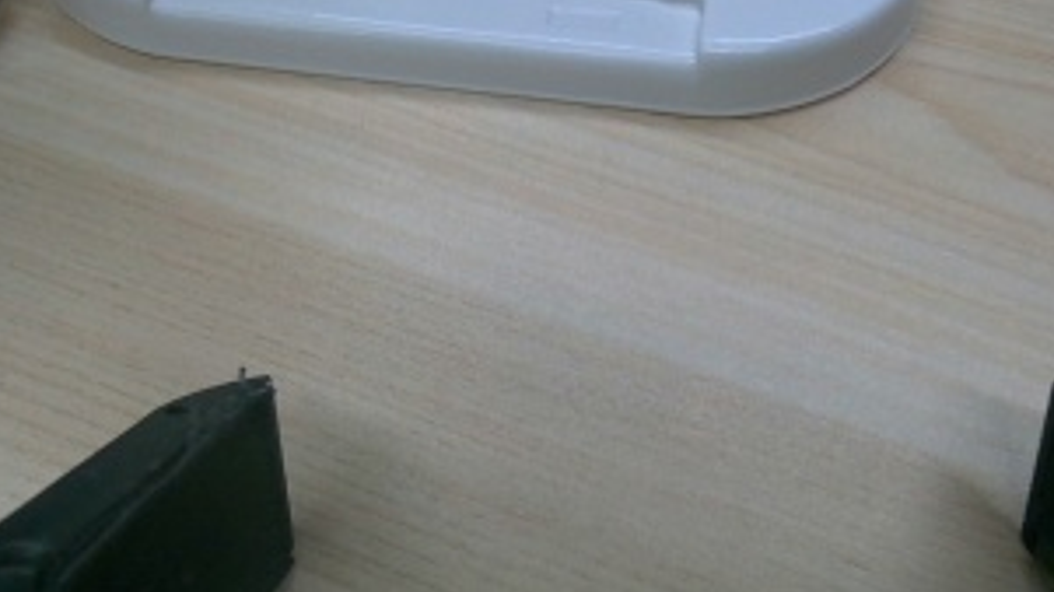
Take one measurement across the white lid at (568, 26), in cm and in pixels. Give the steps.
Physical size ~ 14.6 cm
Edge pixels: (89, 26), (912, 26)
Size in the image = 912 - 89 = 823 px
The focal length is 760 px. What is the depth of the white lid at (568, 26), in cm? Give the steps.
Distance from the camera = focal length * physical size / size in the image = 760 * 14.6 / 823 = 13.5 cm
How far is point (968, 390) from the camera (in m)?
0.107
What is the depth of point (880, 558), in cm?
9.6
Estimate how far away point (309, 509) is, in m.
0.100
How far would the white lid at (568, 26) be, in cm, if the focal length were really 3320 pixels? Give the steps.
Distance from the camera = focal length * physical size / size in the image = 3320 * 14.6 / 823 = 58.9 cm
